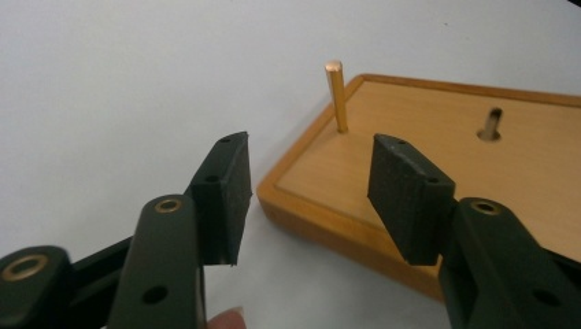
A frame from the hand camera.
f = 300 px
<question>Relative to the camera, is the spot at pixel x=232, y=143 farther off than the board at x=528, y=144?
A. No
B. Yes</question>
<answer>A.</answer>
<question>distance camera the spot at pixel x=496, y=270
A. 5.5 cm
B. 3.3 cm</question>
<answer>A.</answer>
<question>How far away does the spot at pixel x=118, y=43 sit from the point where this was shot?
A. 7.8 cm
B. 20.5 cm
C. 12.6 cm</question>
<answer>B.</answer>
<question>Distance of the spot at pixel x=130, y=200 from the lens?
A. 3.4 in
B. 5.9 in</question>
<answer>B.</answer>
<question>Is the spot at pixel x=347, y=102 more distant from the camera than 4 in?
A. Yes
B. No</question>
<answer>A.</answer>
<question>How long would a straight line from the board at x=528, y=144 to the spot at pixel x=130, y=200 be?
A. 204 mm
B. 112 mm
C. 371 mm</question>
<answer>A.</answer>
